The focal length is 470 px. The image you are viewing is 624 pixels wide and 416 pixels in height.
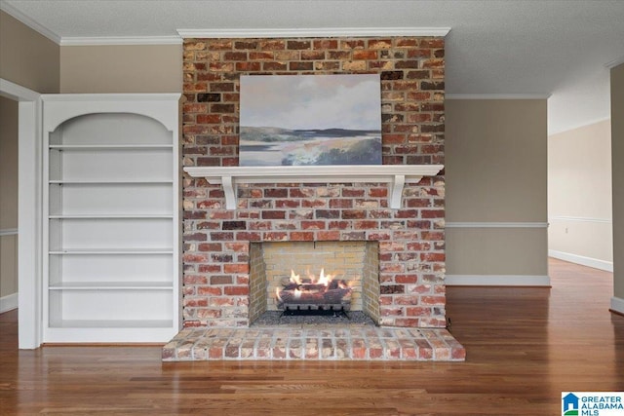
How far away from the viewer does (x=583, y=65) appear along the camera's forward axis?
15.0 feet

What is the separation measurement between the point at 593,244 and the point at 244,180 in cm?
666

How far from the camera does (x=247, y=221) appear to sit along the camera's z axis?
3510 mm

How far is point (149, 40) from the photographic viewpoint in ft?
11.9

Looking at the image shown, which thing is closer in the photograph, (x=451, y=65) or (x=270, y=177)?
(x=270, y=177)

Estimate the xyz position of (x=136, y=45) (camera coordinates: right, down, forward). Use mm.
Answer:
(-1378, -1275, 3654)

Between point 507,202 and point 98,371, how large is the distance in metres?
4.92

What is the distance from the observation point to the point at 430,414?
2.24m

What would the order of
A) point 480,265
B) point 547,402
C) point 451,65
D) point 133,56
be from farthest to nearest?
1. point 480,265
2. point 451,65
3. point 133,56
4. point 547,402

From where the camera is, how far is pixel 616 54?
13.8 feet

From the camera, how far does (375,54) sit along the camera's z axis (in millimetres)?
3533

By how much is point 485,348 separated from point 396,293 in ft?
2.32

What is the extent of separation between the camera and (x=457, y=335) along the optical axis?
3.58 meters

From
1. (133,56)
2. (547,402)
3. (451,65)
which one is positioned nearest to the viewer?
(547,402)

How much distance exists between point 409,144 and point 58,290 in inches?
115

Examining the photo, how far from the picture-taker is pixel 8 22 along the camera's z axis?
125 inches

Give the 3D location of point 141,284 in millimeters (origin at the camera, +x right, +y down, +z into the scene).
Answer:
(-1324, 599, 3631)

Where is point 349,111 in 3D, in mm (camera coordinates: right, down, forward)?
(279, -718, 3473)

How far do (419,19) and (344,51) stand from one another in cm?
58

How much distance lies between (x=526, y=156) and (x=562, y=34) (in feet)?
7.74

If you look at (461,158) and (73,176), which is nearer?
(73,176)

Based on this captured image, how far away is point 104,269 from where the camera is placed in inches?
146

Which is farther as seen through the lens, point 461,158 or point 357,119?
point 461,158
